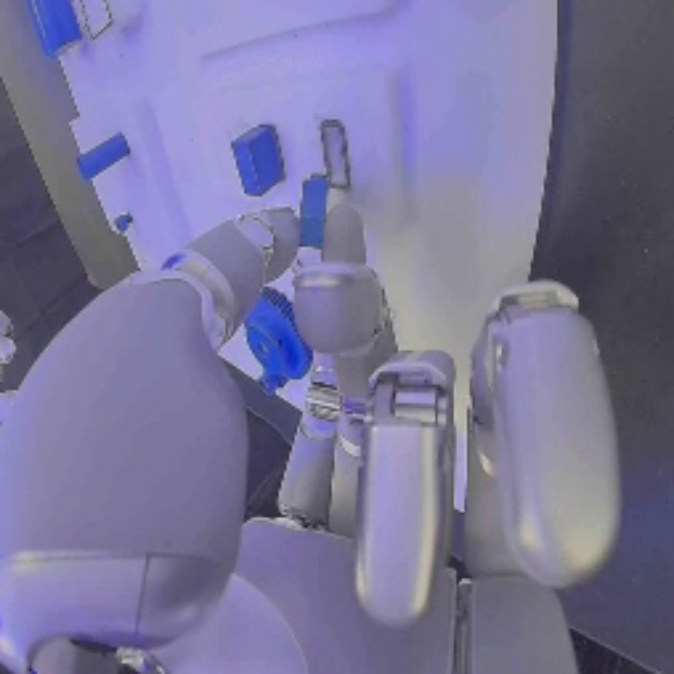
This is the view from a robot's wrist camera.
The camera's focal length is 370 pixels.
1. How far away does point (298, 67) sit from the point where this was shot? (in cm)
~12.7 centimetres.
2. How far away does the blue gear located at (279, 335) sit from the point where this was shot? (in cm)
~21.0 centimetres.
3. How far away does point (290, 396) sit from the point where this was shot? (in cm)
~27.8 centimetres.
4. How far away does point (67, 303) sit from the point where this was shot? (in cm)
~96.6 centimetres.
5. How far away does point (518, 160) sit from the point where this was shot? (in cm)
~10.4 centimetres.
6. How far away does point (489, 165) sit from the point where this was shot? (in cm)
~11.1 centimetres.
